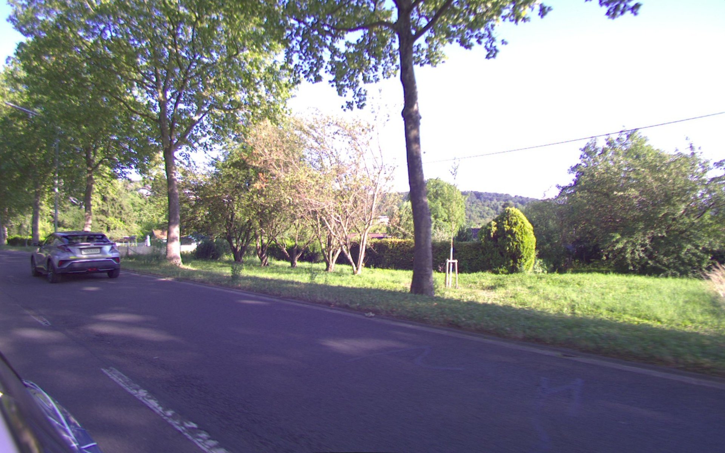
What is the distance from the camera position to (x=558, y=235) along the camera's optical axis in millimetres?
25627

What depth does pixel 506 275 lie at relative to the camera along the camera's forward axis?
20.1 m

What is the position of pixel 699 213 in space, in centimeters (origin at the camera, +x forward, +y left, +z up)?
(2382, -2166, 72)

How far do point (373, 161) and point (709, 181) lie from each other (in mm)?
19549

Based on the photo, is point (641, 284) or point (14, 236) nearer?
point (641, 284)

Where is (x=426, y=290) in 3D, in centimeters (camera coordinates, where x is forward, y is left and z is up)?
(1703, -314, -286)

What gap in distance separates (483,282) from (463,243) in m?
5.65

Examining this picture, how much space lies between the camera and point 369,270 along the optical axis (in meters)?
25.2

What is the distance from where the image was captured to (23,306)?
7588 millimetres

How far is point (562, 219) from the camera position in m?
29.0

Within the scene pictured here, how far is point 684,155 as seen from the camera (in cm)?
2512

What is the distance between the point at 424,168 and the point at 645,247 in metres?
23.0

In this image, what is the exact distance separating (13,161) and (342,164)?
32071mm

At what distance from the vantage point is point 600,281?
17683mm

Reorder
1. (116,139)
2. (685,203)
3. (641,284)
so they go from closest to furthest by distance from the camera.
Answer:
(641,284) → (685,203) → (116,139)

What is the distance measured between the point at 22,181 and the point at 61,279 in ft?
119

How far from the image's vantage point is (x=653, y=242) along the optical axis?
23.7 metres

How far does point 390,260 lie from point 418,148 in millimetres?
20207

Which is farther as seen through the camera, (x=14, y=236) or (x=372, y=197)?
(x=14, y=236)

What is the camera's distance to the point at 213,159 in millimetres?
28397

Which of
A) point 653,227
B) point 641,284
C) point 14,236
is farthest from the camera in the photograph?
point 14,236

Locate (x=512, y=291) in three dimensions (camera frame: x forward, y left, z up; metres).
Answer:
(15.46, -6.38, -2.66)

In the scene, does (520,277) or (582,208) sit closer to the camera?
(520,277)
